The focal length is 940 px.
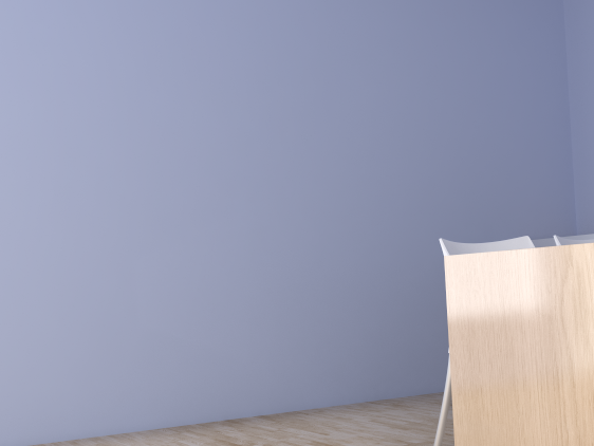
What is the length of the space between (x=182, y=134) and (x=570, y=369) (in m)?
2.52

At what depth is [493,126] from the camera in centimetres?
557

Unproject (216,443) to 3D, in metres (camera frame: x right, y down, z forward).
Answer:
(-0.34, 0.93, 3.91)

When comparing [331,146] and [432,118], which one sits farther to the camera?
[432,118]

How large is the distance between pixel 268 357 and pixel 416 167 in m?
1.39

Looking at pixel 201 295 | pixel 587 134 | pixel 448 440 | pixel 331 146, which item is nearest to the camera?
pixel 448 440

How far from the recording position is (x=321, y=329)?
4901 millimetres

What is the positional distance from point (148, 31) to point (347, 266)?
5.17 ft

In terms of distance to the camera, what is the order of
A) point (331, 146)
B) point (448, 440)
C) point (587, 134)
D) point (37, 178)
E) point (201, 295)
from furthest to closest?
point (587, 134), point (331, 146), point (201, 295), point (37, 178), point (448, 440)

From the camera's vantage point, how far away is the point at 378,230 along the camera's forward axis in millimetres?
5121

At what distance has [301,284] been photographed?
4.87 metres

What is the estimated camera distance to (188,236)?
4594mm

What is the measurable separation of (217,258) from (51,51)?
1.24 m

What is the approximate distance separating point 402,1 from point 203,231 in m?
1.80

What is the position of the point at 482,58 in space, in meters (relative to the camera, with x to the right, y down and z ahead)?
(1.10, -0.97, 5.57)

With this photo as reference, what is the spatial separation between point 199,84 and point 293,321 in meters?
1.29

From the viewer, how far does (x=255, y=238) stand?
188 inches

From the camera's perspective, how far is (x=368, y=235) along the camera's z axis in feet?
16.7

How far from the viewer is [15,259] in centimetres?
420

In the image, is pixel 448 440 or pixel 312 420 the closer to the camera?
pixel 448 440

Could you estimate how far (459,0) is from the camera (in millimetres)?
5517

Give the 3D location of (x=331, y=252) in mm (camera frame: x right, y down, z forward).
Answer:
(183, 155, 4967)

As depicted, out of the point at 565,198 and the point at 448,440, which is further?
the point at 565,198
